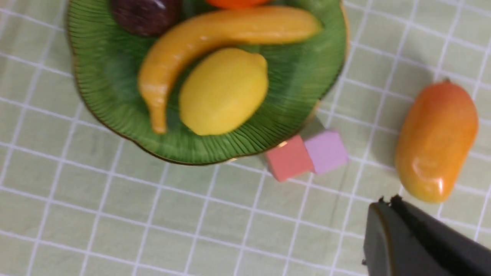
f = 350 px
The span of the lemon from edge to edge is 8.6cm.
